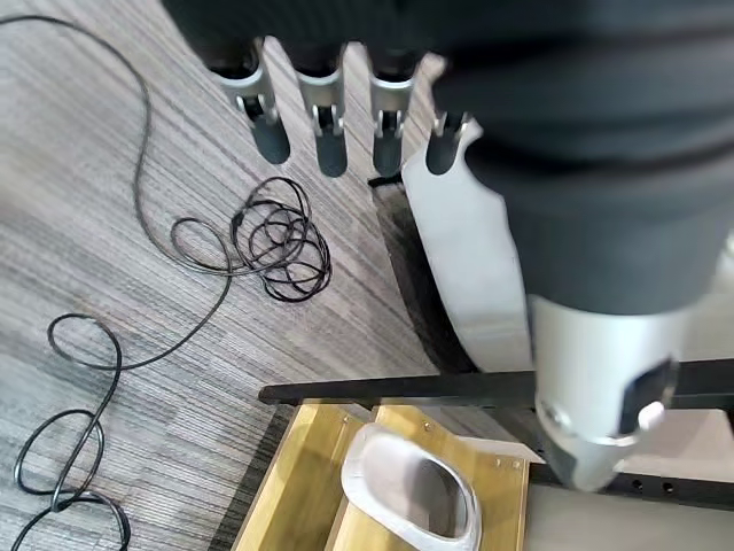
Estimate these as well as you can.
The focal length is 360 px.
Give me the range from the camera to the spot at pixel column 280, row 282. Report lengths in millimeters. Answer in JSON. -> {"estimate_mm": 721}
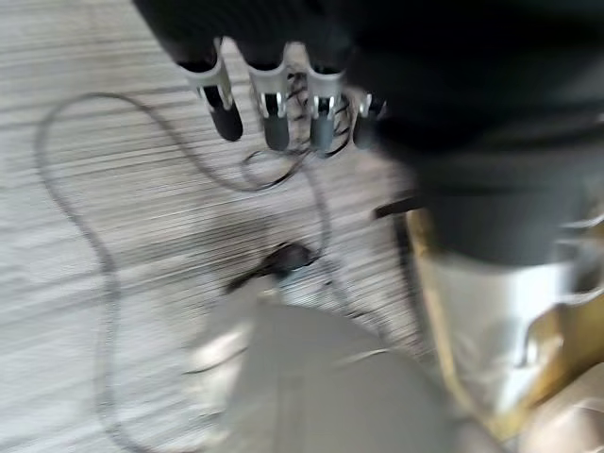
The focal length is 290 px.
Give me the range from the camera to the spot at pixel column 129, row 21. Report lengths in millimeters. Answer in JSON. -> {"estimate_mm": 648}
